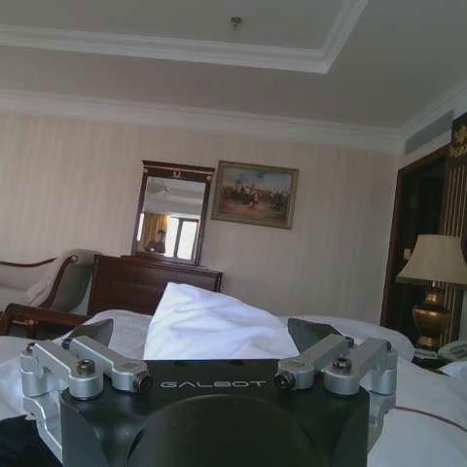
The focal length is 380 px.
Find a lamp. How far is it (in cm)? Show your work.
Pixel: (437, 260)
Edge pixels: (420, 236), (448, 322)
Apparent span = √((448 - 420)² + (322 - 236)²) = 90 px
Actual span ≈ 54.2 cm
Depth = focal length · actual span / apparent span = 380 · 54.2 / 90 = 228.8 cm
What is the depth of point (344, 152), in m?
3.723
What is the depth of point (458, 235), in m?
2.528
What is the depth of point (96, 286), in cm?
342.7
